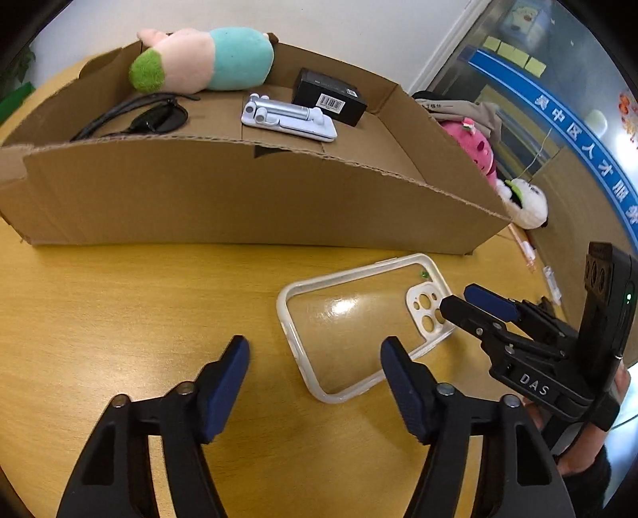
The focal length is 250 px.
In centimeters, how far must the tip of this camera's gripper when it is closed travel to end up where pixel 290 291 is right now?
3.2

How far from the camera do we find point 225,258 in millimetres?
146

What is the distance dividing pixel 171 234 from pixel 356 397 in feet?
0.473

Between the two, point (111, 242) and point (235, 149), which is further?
point (111, 242)

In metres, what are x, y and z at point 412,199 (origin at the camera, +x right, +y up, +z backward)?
(0.057, 0.044, -0.131)

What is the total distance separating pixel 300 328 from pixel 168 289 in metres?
0.081

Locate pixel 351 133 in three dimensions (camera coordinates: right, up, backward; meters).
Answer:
(0.050, 0.194, -0.294)

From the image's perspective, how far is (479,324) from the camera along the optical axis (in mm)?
135

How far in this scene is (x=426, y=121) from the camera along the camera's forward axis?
296 millimetres

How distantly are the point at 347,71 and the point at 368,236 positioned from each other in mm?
351

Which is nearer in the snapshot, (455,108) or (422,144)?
(422,144)

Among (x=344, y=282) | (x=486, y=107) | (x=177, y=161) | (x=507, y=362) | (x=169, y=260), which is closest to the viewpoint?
(x=177, y=161)

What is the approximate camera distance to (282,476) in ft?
0.308

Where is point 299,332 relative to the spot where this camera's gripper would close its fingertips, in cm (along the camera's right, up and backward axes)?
(-0.9, 0.1, -0.8)

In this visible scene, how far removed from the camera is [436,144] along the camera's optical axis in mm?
287

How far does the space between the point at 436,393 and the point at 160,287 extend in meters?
0.143

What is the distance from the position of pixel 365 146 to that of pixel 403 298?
21.5 centimetres

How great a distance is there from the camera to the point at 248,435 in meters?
0.101

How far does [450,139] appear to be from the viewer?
0.263 metres

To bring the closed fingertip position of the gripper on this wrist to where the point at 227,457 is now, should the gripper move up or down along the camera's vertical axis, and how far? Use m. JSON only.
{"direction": "down", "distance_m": 0.055}

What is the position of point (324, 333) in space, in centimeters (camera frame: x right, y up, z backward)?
(0.6, -3.6, -14.5)

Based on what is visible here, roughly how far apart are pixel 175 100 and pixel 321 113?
6.50 inches

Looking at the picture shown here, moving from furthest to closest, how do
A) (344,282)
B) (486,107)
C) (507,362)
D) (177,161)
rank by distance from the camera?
(486,107) → (344,282) → (507,362) → (177,161)

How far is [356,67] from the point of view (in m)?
0.304

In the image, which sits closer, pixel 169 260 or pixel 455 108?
pixel 169 260

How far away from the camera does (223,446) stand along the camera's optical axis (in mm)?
93

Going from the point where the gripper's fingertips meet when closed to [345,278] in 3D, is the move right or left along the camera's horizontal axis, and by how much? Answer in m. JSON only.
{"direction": "right", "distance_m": 0.021}
